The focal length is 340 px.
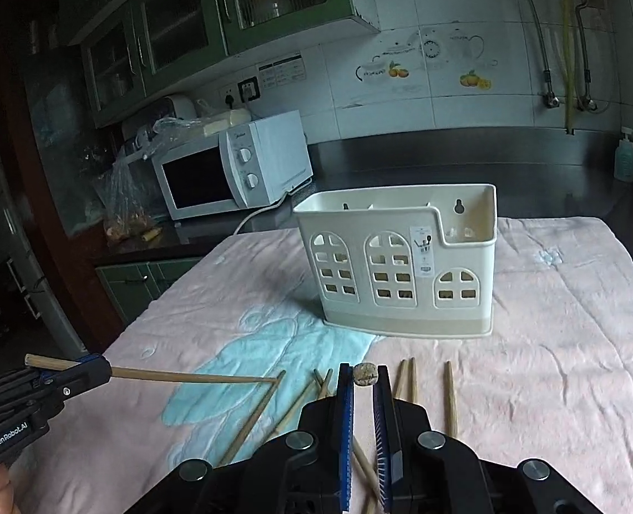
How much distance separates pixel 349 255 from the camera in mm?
333

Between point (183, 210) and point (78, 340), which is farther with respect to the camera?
point (78, 340)

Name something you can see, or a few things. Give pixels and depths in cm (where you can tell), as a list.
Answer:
- cream utensil holder (399, 268): 31.4 cm
- wooden chopstick (193, 376)
- white microwave (232, 173): 92.7 cm
- soap bottle (624, 157): 63.5 cm

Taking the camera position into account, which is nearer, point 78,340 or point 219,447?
point 219,447

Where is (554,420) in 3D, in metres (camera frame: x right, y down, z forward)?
(0.188, 0.128, 0.201)

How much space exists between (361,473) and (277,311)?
0.263 metres

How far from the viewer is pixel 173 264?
3.158ft

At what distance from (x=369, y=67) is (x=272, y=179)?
0.502m

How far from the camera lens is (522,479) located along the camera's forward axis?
5.3 cm

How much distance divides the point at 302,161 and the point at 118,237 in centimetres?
75.5

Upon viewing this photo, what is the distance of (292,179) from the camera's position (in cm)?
105.3

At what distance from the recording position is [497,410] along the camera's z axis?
0.231 meters

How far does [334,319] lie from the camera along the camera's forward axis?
0.391 meters

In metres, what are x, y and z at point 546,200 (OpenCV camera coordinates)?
(0.498, -0.138, 0.624)

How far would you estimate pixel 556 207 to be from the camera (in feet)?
1.926

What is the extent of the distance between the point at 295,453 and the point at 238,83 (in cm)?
135.3

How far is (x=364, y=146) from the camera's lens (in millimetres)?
1124

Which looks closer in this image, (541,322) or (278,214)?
(541,322)
